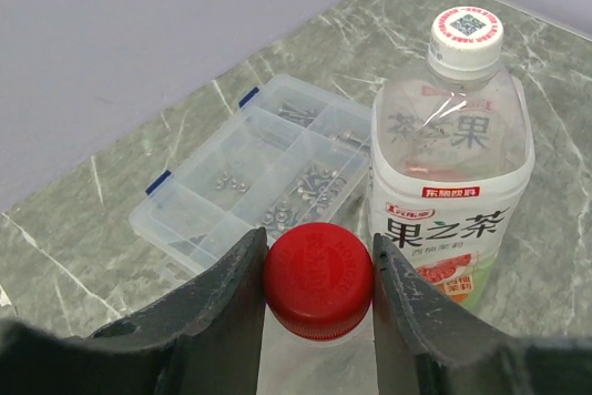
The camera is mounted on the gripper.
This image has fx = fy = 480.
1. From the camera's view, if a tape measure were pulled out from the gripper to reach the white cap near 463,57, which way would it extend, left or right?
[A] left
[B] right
[B]
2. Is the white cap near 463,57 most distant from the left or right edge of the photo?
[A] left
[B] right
[A]
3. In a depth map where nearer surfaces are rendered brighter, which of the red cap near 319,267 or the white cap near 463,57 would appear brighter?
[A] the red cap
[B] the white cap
[A]
